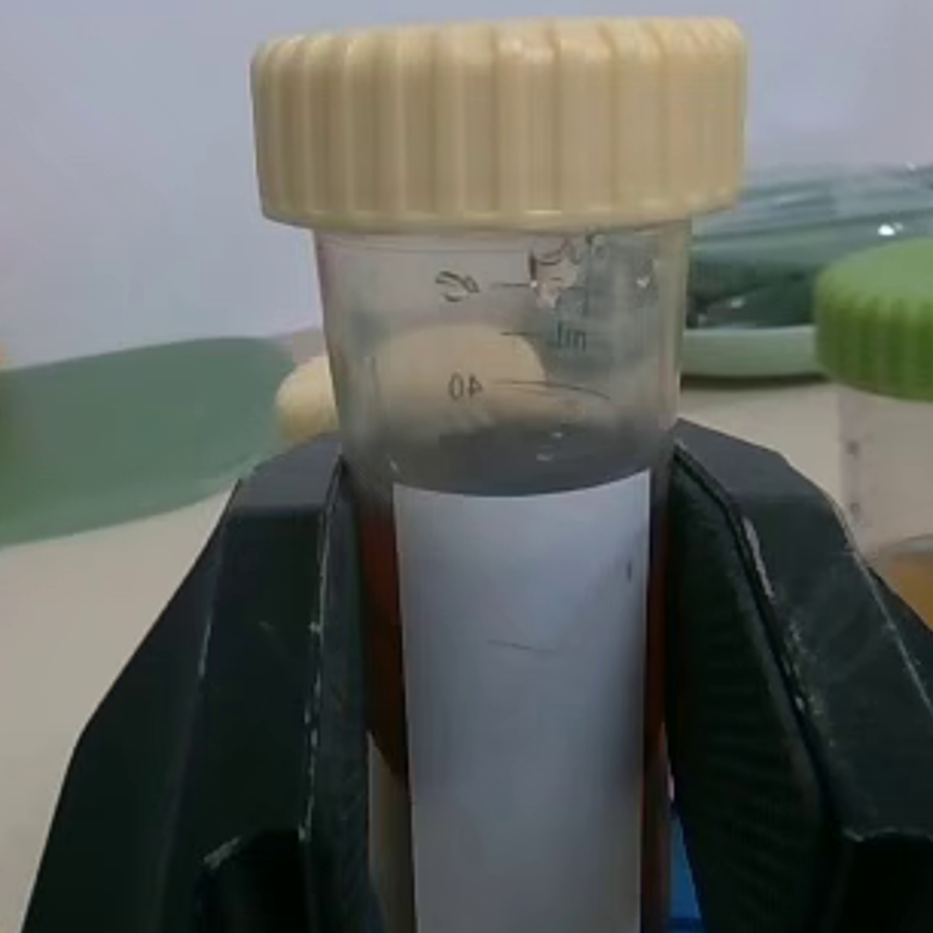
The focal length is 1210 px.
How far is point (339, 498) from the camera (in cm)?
8.5
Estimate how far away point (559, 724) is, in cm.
8.1
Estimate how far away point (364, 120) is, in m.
0.073
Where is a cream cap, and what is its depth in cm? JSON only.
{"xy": [468, 126], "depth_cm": 7.0}
